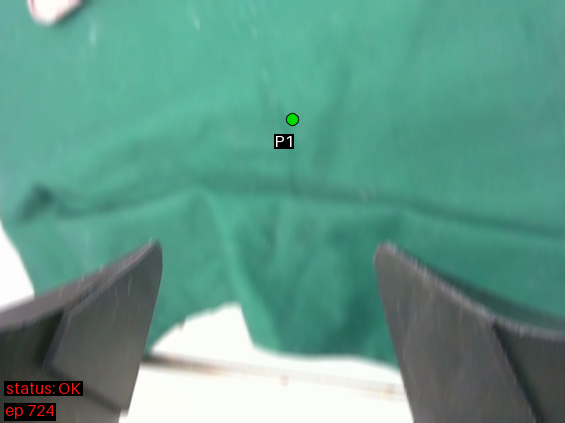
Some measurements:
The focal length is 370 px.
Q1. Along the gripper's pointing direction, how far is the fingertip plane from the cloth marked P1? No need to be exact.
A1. Still 13 cm.

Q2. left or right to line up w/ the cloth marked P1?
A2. From what I can see, right.

